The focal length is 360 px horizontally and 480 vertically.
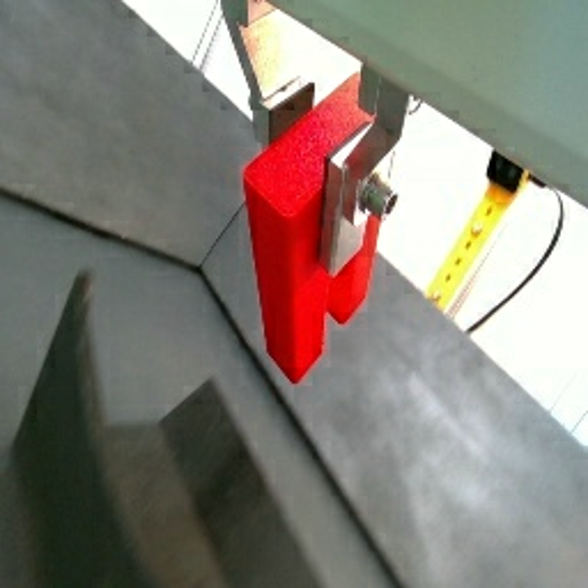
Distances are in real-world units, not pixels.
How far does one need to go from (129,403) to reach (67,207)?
0.188 metres

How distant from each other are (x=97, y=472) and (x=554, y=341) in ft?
1.589

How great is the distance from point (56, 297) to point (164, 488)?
0.144 m

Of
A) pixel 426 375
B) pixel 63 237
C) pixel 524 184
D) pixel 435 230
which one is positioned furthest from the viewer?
pixel 435 230

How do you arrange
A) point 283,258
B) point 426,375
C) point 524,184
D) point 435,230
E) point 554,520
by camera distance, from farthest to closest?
1. point 435,230
2. point 524,184
3. point 426,375
4. point 554,520
5. point 283,258

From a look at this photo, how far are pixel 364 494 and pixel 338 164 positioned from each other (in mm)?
253

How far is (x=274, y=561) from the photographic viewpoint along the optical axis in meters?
0.182

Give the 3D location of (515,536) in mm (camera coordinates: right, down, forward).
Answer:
(180, 142, 281)

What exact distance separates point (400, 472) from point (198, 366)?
0.622 ft

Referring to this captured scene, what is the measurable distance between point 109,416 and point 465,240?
0.432 m

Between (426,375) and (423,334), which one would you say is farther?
(423,334)

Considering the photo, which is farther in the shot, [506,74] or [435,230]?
[435,230]

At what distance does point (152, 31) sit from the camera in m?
0.427

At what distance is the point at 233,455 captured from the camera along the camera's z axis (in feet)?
0.698

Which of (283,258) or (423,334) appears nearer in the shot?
(283,258)

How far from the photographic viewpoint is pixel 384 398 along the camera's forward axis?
350mm

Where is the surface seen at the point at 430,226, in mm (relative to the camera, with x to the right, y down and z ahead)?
(214, -78, 535)

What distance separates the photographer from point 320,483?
310 mm

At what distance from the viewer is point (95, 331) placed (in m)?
0.263

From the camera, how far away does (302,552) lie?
0.182m

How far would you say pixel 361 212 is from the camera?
0.376 feet

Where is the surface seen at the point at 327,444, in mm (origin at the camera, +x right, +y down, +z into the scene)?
(36, 101, 326)

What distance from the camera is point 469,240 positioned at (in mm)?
459
